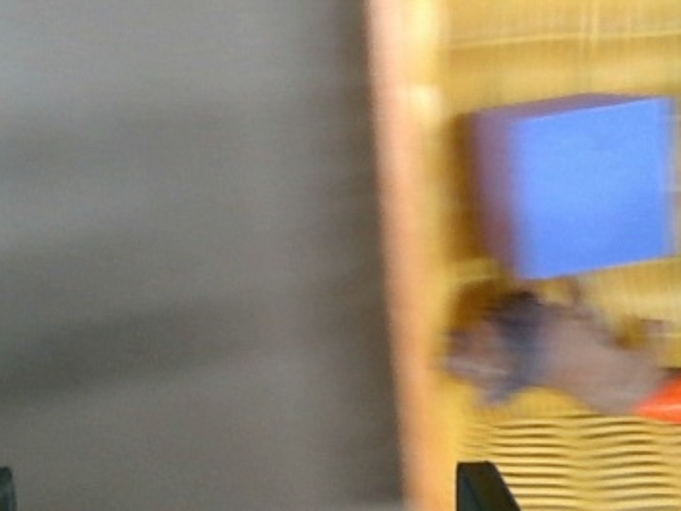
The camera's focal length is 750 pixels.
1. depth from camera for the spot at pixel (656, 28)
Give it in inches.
13.2in.
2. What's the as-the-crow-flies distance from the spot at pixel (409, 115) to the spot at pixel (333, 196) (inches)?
3.3in.
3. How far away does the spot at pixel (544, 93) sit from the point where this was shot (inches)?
13.2in.
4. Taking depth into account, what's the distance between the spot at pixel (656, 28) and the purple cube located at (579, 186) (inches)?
4.0in.
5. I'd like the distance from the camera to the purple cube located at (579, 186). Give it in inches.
11.3in.
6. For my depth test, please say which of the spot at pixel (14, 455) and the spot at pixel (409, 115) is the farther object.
The spot at pixel (14, 455).
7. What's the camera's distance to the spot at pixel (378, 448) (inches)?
14.8in.
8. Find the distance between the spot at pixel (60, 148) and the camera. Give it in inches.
13.2in.
